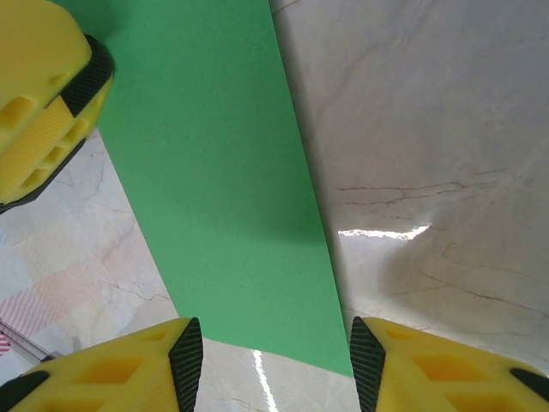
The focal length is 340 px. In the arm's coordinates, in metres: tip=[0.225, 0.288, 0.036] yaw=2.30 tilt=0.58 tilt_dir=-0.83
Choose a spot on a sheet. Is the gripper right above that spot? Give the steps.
Sheet: pixel (223, 172)
Spot straight below the gripper: (319, 281)
Error right in the image: about -0.037 m
Error up in the image: about 0.032 m
Image right, in the arm's axes = (cos(yaw), sin(yaw)) = (cos(2.30), sin(2.30)) = (-0.666, 0.746)
Image up, in the arm's axes = (-sin(yaw), cos(yaw)) = (-0.746, -0.666)
Move = error right * image right + error up * image up = -0.037 * (-0.666, 0.746) + 0.032 * (-0.746, -0.666) = (0.001, -0.049) m
Goal = tip + move = (0.225, 0.288) + (0.001, -0.049) = (0.226, 0.239) m
Distance to move = sqrt(0.001^2 + (-0.049)^2) = 0.049 m
Lined up (within 0.02 m)? 0.049 >= 0.02, so no
